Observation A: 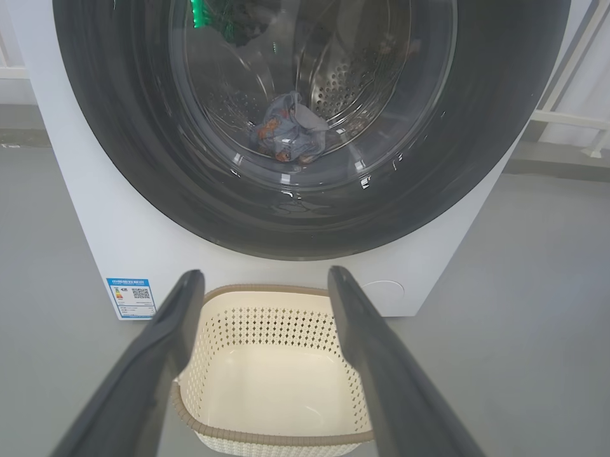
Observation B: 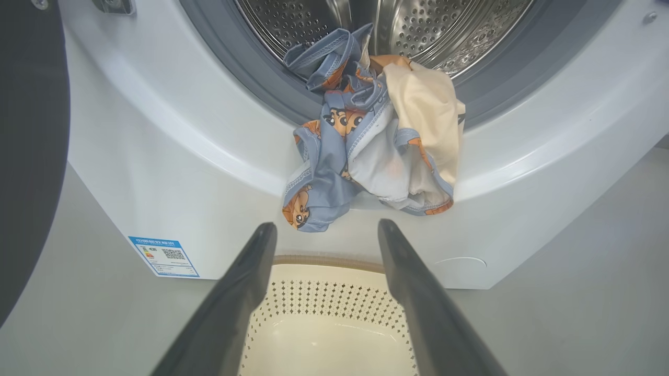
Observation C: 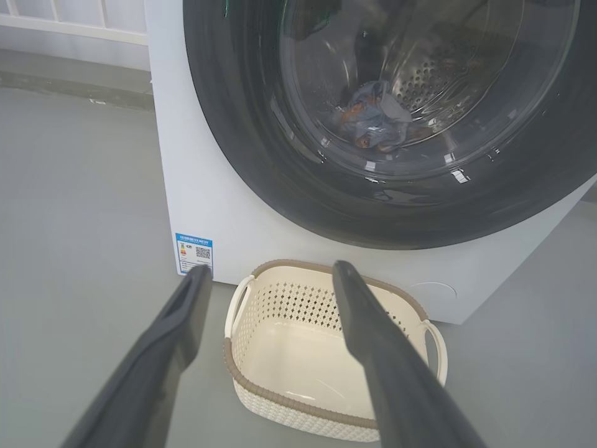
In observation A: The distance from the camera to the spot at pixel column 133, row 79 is 0.275 metres.
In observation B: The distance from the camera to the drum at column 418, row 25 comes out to 0.422 metres.
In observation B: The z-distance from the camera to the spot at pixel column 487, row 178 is 0.266 metres.
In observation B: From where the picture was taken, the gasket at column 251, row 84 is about 0.198 metres away.
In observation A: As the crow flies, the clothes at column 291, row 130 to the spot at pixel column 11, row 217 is 0.748 metres.
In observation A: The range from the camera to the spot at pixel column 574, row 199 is 1.132 metres.
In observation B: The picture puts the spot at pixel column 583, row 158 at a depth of 0.239 metres.
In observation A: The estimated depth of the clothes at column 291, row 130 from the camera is 0.407 metres.
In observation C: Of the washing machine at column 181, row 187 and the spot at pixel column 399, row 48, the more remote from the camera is the washing machine at column 181, row 187.
